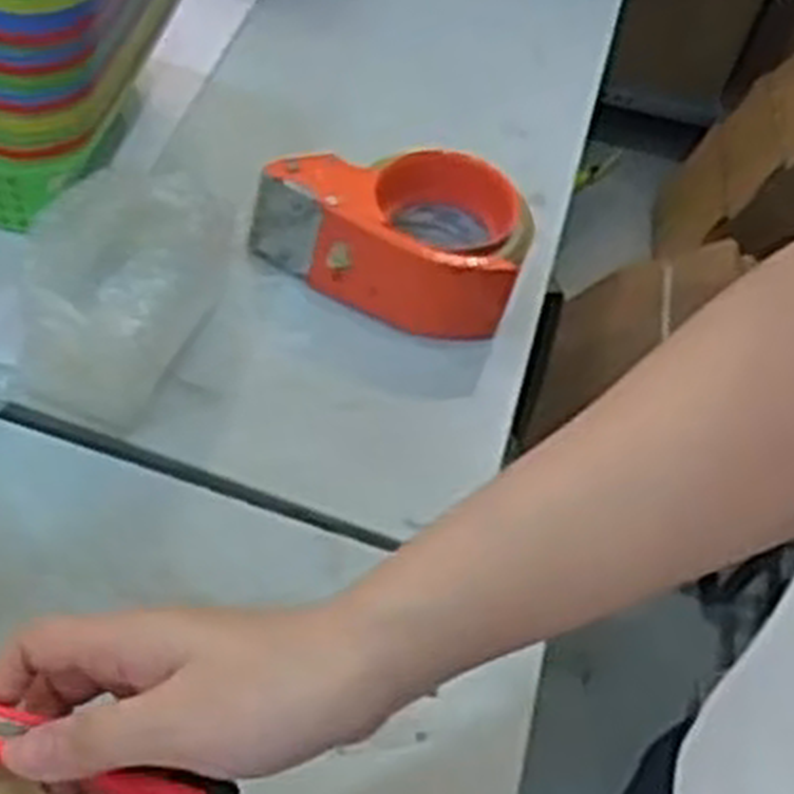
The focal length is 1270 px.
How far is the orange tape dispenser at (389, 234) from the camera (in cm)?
69.8
